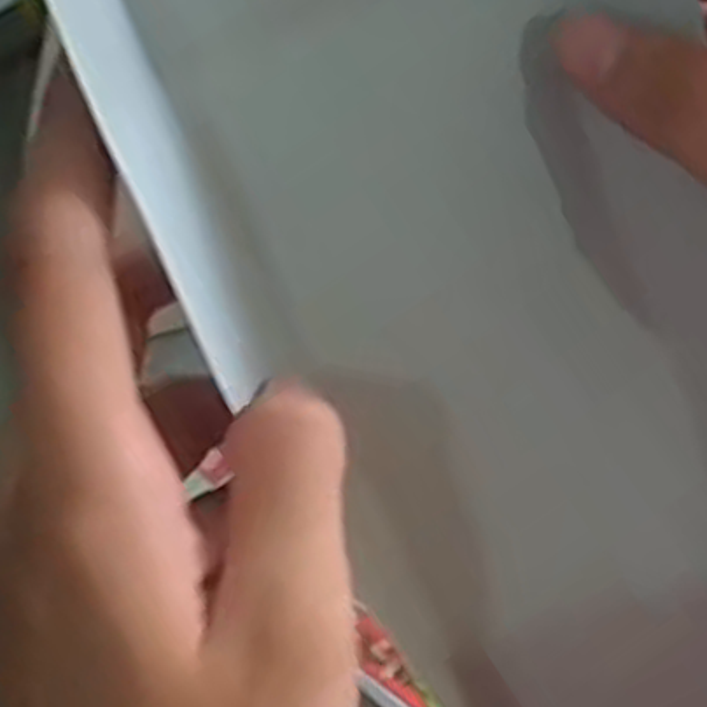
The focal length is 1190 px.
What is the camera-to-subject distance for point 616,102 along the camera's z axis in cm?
24.8

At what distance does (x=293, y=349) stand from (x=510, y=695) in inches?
4.70

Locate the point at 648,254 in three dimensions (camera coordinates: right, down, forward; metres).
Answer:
(0.072, -0.024, 0.284)

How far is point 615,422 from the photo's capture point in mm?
298

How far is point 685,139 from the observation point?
24.1 centimetres

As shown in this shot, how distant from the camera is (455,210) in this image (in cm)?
27.0

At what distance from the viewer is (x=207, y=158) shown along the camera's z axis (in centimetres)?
25.1

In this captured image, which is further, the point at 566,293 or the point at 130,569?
the point at 566,293

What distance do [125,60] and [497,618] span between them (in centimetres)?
16.5

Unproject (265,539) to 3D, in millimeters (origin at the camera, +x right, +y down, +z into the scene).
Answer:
(-15, 33, 214)

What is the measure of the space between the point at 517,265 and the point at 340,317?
4.3 cm

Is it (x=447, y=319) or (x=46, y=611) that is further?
(x=447, y=319)

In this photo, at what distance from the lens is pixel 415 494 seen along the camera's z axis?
0.289 metres

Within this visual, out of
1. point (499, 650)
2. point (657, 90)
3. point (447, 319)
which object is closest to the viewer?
point (657, 90)

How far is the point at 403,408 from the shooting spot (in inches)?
10.97

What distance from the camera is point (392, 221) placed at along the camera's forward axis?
267 mm

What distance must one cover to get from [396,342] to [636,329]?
0.061m

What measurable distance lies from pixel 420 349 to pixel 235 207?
0.172 ft

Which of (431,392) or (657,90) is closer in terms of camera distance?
(657,90)

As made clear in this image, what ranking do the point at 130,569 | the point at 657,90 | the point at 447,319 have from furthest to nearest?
the point at 447,319 > the point at 657,90 > the point at 130,569

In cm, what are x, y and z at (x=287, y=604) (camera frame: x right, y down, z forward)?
(-1.1, 4.5, 21.3)

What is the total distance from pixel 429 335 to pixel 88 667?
0.355 feet

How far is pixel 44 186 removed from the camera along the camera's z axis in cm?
21.6
